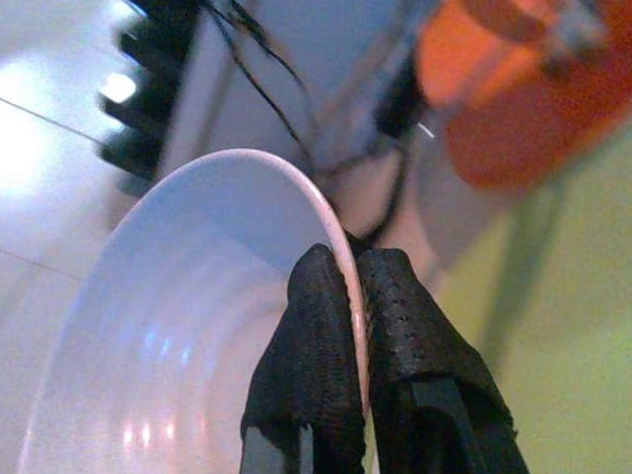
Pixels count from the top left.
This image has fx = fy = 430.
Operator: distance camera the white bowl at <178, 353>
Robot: Approximately 7.0 inches.
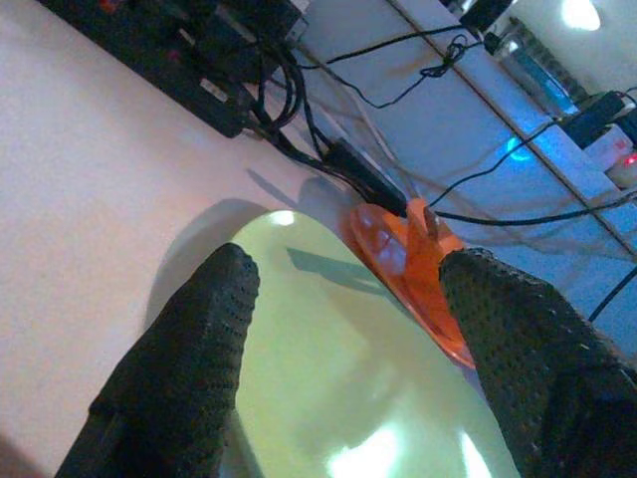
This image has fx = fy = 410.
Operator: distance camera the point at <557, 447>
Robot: Approximately 2.4 inches.
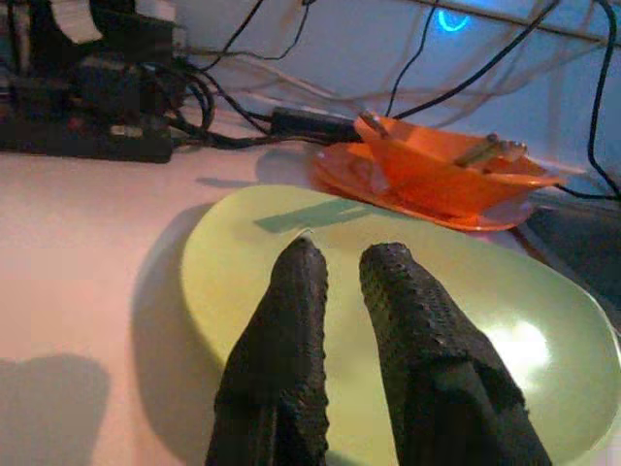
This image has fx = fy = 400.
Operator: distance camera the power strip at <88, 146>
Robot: Approximately 13.2 inches.
